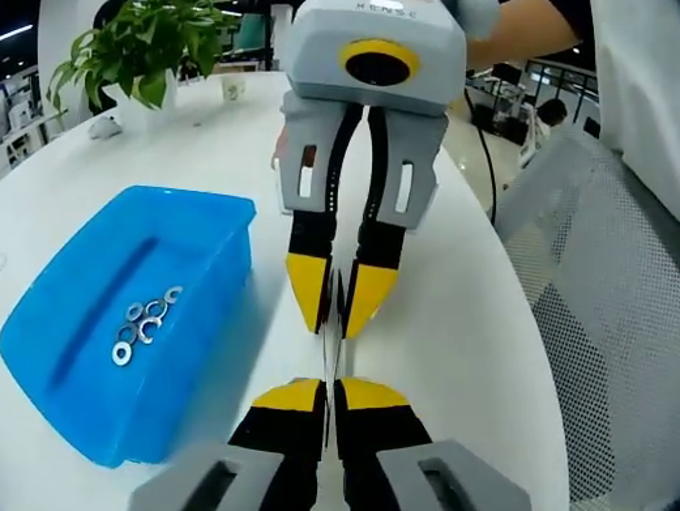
The surface at x=193, y=256 is at a depth of 0.194m.
Relative to the camera, the surface at x=163, y=231 is deeper than the surface at x=535, y=346 by 0.025m.
The depth at the surface at x=137, y=434 is 0.070m.
From the lens, the surface at x=359, y=309 is about 0.143m away.
Of the two, the surface at x=282, y=353 and the surface at x=152, y=59, the one nearest the camera is the surface at x=282, y=353.
